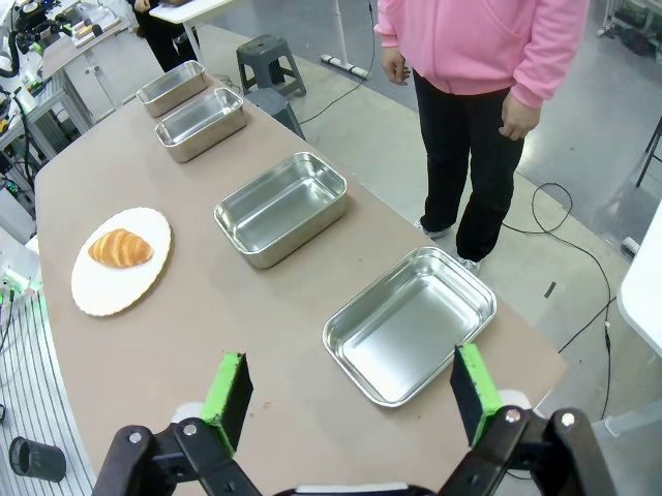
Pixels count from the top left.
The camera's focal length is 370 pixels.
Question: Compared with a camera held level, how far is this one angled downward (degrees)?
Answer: 55 deg.

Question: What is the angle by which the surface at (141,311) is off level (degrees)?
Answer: 0 deg.

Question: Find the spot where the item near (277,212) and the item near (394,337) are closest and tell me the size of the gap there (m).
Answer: 0.128 meters.

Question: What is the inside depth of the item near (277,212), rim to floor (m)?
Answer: 0.051 meters.

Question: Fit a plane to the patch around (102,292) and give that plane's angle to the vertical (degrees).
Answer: 83 deg.

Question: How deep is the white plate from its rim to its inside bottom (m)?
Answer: 0.011 meters.

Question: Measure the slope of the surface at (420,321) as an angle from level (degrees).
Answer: 2 deg.

